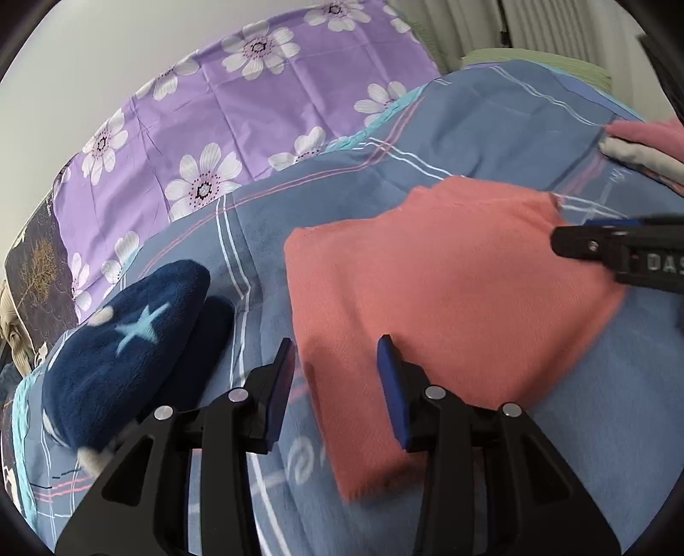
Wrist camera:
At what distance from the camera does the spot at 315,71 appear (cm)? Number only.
63.0

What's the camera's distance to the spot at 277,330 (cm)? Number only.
16.8

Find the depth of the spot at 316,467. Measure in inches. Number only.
3.7

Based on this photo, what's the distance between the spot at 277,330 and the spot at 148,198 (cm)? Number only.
68.4

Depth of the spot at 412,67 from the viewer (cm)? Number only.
69.5

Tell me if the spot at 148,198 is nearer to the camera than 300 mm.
nope

